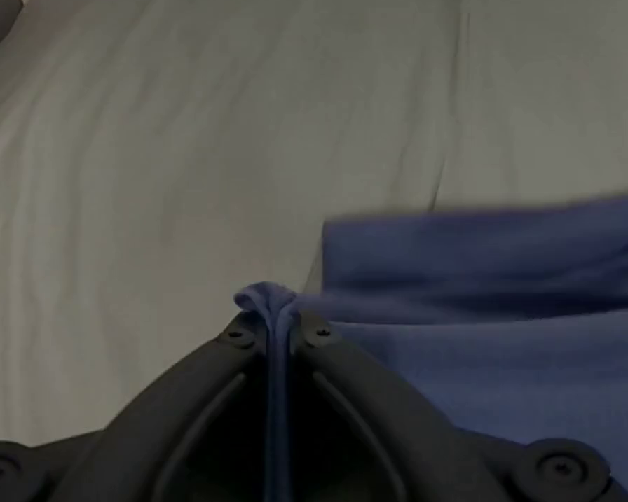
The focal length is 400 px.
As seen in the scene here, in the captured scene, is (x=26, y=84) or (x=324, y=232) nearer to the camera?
(x=324, y=232)

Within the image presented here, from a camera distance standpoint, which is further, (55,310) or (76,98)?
(76,98)

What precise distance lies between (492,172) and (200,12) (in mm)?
302

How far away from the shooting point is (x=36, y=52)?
1.167 feet

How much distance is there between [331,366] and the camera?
0.087 m

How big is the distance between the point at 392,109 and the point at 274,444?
202 mm

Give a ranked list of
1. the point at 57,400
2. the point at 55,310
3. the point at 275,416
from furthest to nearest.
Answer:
1. the point at 55,310
2. the point at 57,400
3. the point at 275,416

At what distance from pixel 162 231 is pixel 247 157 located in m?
0.068

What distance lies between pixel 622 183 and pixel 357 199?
15.9cm

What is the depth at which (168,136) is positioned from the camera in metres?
0.252

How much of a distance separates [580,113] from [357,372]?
0.232m

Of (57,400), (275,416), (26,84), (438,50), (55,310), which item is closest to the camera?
(275,416)

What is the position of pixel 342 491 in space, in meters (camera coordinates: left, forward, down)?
(-0.007, 0.083, 0.055)

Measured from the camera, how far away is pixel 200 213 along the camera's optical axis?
221 mm

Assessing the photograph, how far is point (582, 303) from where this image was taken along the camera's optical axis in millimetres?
171

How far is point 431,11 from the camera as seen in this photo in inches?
10.70

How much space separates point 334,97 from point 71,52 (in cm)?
30.6

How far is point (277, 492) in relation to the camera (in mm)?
98

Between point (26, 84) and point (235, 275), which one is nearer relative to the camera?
point (235, 275)

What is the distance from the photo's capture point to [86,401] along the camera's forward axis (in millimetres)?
181

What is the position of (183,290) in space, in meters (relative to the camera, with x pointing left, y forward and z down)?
(0.067, 0.203, 0.022)

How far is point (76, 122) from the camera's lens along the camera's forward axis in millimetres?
276

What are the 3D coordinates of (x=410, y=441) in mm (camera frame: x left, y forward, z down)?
(-17, 65, 34)
